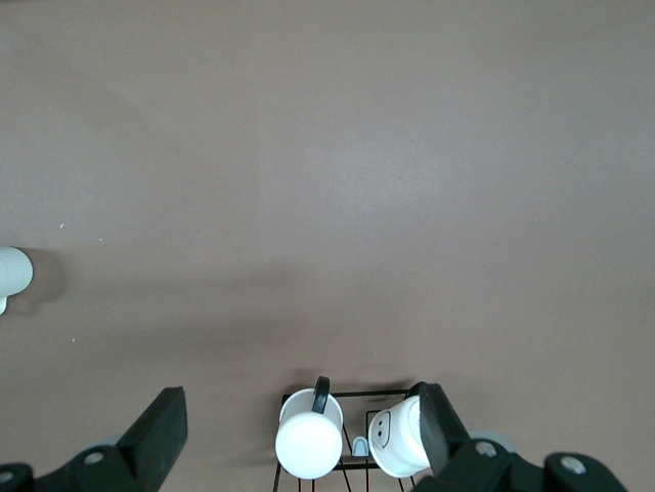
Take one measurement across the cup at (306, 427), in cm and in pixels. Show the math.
Real span ≈ 8.1 cm
Edges: (278, 427), (341, 427)
Span in the image = 341 − 278 = 63 px
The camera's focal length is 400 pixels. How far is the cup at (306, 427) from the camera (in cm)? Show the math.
Distance from the camera = focal length × real span / span in the image = 400 × 8.1 / 63 = 51.4 cm
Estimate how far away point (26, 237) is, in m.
0.63
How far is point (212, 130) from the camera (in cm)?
62.0
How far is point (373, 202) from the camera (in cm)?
63.6
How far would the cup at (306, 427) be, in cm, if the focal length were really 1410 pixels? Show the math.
Distance from the camera = focal length × real span / span in the image = 1410 × 8.1 / 63 = 181.3 cm
